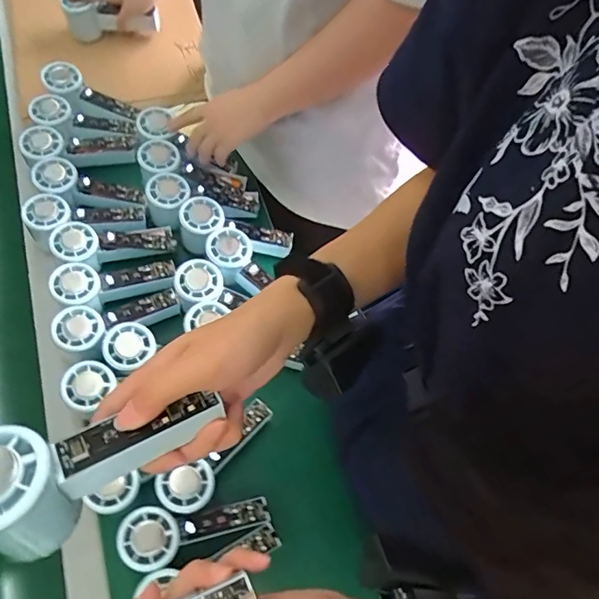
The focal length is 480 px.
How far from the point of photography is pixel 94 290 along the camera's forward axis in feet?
1.822

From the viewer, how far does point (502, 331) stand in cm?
22.5

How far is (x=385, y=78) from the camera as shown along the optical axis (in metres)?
0.372

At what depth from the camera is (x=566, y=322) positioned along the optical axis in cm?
20.1

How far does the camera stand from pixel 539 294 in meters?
0.209

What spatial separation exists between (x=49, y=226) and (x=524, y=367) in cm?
55.8

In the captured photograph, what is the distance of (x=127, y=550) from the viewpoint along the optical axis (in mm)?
429

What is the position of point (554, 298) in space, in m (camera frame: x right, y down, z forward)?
(0.103, 0.000, 0.204)

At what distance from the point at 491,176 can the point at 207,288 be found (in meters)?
0.394

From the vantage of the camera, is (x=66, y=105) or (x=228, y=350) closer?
(x=228, y=350)

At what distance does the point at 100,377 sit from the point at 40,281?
0.717 ft

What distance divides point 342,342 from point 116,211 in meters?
0.430

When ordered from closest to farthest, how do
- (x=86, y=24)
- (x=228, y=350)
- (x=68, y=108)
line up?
(x=228, y=350), (x=68, y=108), (x=86, y=24)

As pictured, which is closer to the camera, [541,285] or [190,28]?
[541,285]

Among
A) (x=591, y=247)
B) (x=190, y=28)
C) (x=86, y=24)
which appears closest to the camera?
(x=591, y=247)

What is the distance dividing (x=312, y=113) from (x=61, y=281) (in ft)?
1.150

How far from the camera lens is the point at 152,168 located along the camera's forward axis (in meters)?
0.634

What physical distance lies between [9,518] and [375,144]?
1.723 feet

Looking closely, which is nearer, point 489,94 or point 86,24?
point 489,94

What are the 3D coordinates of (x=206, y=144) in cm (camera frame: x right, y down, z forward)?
(-12.3, -20.2, 63.2)

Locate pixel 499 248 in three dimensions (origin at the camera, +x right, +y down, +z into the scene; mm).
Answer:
(87, -22, 221)

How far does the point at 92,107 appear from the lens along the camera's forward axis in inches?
26.92

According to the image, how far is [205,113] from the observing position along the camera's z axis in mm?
621
